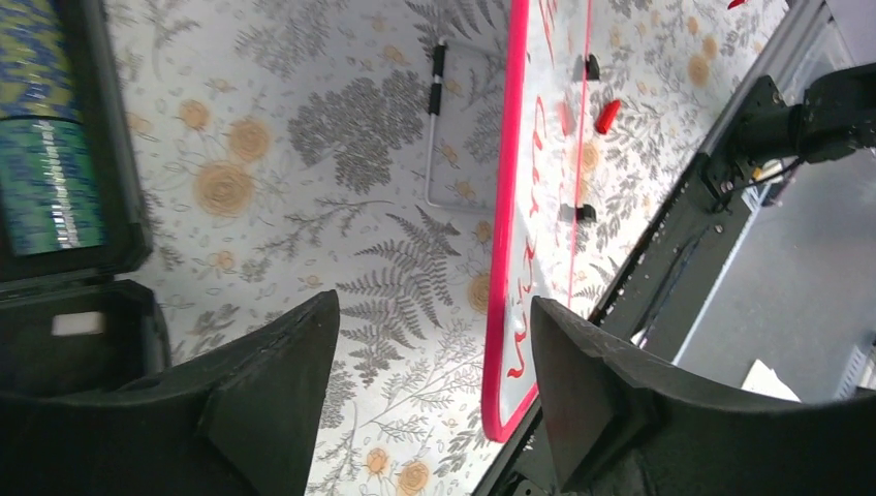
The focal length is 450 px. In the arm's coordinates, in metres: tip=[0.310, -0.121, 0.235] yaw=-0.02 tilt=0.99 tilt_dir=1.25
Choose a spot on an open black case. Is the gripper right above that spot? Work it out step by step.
Open black case: at (119, 207)
Spot straight below the gripper: (321, 290)
Offset right in the image ≈ -0.124 m
Offset up in the image ≈ 0.050 m
Image right, in the arm's axes = (cos(yaw), sin(yaw)) = (cos(-0.02), sin(-0.02)) = (1.000, -0.020)
Image up, in the arm's axes = (-sin(yaw), cos(yaw)) = (0.020, 1.000)
Move = offset right × image right + offset up × image up = -0.124 × (1.000, -0.020) + 0.050 × (0.020, 1.000) = (-0.123, 0.052) m
New position = tip + move = (0.310, -0.121) + (-0.123, 0.052) = (0.187, -0.069) m
Distance to move = √((-0.123)² + 0.052²) = 0.134 m
Lined up (within 0.02 m)? 0.134 ≥ 0.02, so no
